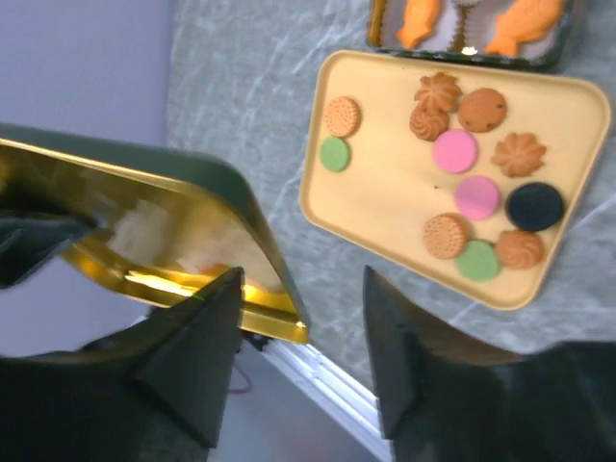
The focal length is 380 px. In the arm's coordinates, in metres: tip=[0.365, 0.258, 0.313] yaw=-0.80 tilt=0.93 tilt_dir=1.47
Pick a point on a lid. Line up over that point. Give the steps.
Lid: pixel (178, 218)
Where the gripper would land: (507, 200)
Error right in the image ≈ -0.076 m
Error up in the image ≈ 0.015 m (measured in the arm's xy plane; from this camera angle, the point appears below the landing spot)
Image right, in the arm's axes = (cos(yaw), sin(yaw)) = (cos(-0.80), sin(-0.80)) = (0.697, -0.717)
Image up, in the arm's axes = (-sin(yaw), cos(yaw)) = (0.717, 0.697)
Move = error right × image right + error up × image up = -0.076 × (0.697, -0.717) + 0.015 × (0.717, 0.697) = (-0.042, 0.065) m
New position = tip + move = (0.365, 0.258) + (-0.042, 0.065) = (0.323, 0.323) m
Distance to move = √((-0.042)² + 0.065²) = 0.077 m
Already lined up (within 0.02 m)? 0.077 ≥ 0.02, so no
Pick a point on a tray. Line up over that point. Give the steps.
Tray: pixel (377, 204)
Where the gripper would land: (507, 200)
Error right in the image ≈ -0.148 m
Error up in the image ≈ -0.019 m
Image right, in the arm's axes = (cos(yaw), sin(yaw)) = (cos(-0.80), sin(-0.80)) = (0.697, -0.717)
Image up, in the arm's axes = (-sin(yaw), cos(yaw)) = (0.717, 0.697)
Move = error right × image right + error up × image up = -0.148 × (0.697, -0.717) + (-0.019) × (0.717, 0.697) = (-0.117, 0.093) m
New position = tip + move = (0.365, 0.258) + (-0.117, 0.093) = (0.248, 0.351) m
Distance to move = √((-0.117)² + 0.093²) = 0.149 m
Already lined up (within 0.02 m)? 0.149 ≥ 0.02, so no
